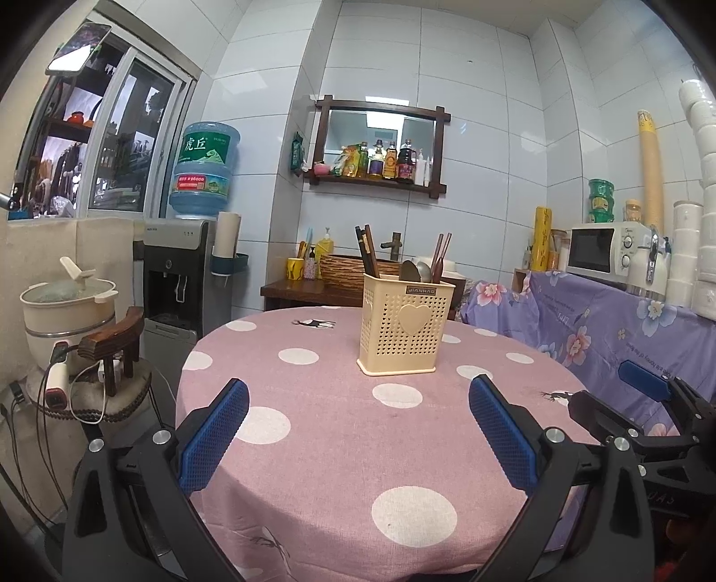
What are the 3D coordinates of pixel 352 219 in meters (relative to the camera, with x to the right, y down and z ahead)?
(-0.032, -0.443, 1.464)

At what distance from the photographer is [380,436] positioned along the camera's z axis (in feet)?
0.913

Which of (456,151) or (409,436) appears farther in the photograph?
(456,151)

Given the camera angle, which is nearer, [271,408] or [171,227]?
[271,408]

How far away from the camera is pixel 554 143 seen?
1175 millimetres

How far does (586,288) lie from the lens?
81.2 centimetres

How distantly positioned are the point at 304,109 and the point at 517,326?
4.773ft

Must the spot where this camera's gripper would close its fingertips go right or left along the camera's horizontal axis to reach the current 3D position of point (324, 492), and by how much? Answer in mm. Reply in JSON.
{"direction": "left", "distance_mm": 29}

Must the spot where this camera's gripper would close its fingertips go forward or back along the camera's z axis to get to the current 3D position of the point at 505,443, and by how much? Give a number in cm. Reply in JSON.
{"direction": "back", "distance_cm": 5.6}

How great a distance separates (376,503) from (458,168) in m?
1.602

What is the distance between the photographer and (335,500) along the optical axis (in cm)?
18.2

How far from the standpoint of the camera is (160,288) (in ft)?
2.965

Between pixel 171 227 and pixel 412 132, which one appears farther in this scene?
pixel 412 132

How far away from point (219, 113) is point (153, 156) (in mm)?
404

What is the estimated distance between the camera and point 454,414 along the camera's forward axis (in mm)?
330

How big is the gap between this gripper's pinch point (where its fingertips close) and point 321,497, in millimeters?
143

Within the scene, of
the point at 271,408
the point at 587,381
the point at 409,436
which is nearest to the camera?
the point at 409,436

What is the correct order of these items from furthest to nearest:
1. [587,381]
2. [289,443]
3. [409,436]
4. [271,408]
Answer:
[587,381] > [271,408] > [409,436] > [289,443]

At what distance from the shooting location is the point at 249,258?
1.125m

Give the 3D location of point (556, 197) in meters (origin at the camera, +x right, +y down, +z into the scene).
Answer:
(1.182, -0.619, 1.248)

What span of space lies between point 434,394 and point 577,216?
137.4 centimetres

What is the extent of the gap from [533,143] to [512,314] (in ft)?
3.983

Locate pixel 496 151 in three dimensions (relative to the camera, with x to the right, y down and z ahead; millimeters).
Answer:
(826, -898, 1325)

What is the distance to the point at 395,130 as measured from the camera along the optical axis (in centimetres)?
136.0

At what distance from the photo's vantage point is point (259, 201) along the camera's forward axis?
107.6 cm

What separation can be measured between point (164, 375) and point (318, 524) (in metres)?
1.131

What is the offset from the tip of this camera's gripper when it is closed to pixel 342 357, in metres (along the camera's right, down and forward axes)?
(-0.030, 0.068, 0.363)
